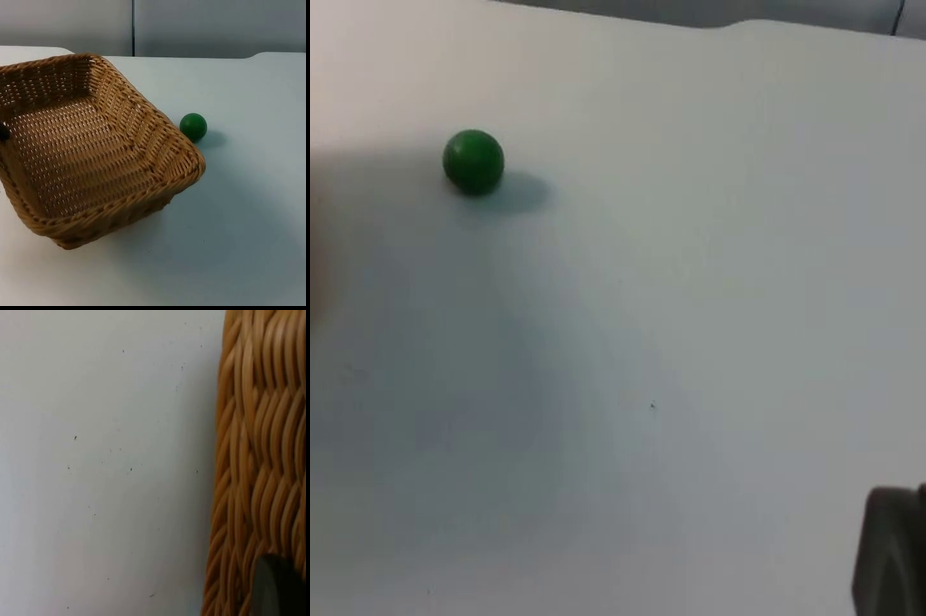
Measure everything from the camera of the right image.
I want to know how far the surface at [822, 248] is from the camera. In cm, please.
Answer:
Depth: 53.5 centimeters.
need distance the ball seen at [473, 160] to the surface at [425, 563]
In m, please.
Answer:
Roughly 0.272 meters in a straight line.
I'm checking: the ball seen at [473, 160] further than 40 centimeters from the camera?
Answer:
Yes.
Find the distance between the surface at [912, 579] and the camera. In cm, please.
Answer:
Roughly 9.2 centimeters from the viewpoint.
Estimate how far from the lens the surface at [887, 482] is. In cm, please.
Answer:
42.5 centimeters or so.
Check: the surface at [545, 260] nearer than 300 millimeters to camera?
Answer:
No.
